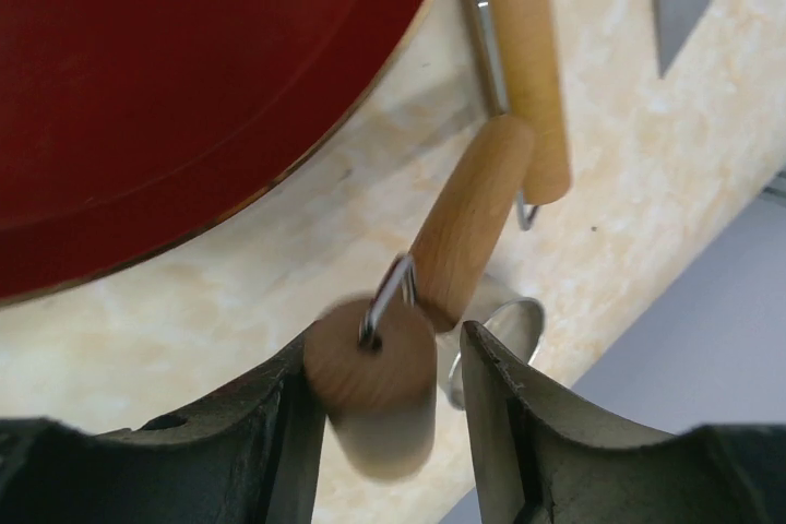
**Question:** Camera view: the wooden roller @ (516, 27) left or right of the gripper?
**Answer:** right

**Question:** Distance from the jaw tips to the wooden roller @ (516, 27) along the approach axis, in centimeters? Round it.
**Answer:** 10

